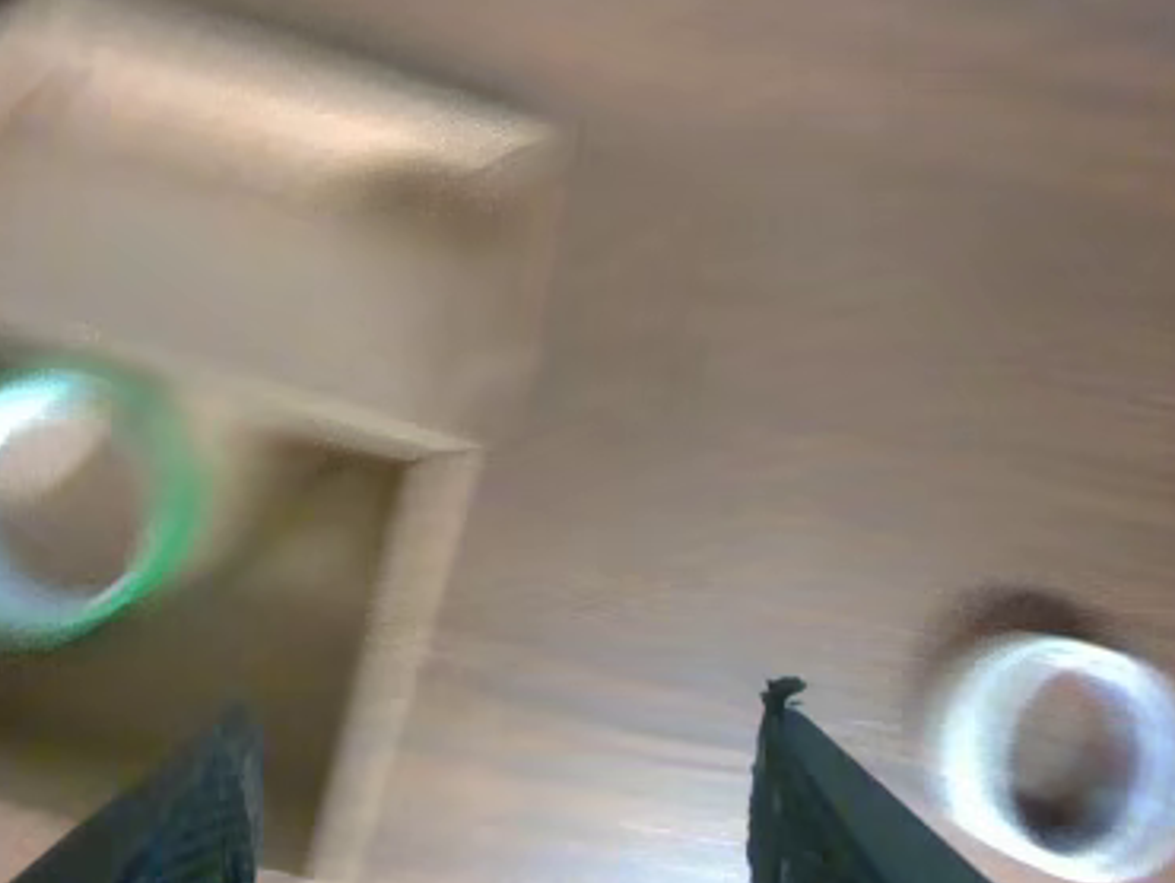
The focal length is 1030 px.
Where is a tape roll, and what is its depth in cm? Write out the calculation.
Position in the image: (1148, 814)
Opposite edges: (1035, 864), (1106, 650)
Span in the image = √((1106 - 1035)² + (864 - 650)²) = 225 px
Physical span ≈ 9.1 cm
Distance = focal length · physical span / span in the image = 1030 · 9.1 / 225 = 41.7 cm
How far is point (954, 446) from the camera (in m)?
0.426
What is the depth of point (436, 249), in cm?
39.6
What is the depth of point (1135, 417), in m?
0.436
